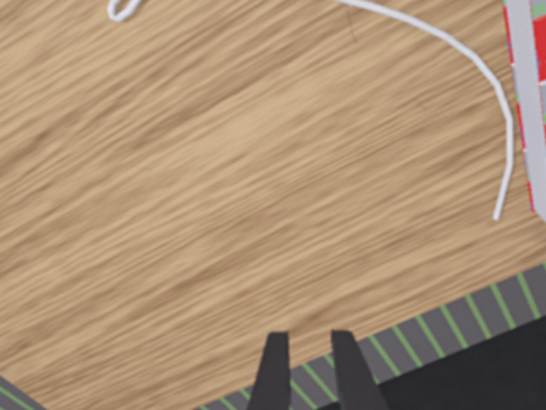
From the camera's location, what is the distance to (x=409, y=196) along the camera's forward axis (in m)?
0.299

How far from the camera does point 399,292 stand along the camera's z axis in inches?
13.40

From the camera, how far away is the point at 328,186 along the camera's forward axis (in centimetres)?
29.4

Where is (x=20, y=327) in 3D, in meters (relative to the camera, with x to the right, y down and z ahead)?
(-0.175, 0.085, 0.348)

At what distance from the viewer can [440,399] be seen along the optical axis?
66.7cm

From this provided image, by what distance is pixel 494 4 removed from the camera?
24.2 centimetres

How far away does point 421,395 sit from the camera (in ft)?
2.254

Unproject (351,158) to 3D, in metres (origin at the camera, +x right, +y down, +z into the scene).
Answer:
(0.045, -0.027, 0.285)

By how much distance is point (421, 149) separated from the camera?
0.283 m

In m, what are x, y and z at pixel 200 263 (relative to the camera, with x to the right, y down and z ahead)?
(-0.047, 0.038, 0.322)

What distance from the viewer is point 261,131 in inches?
10.81

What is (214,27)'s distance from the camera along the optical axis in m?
0.245
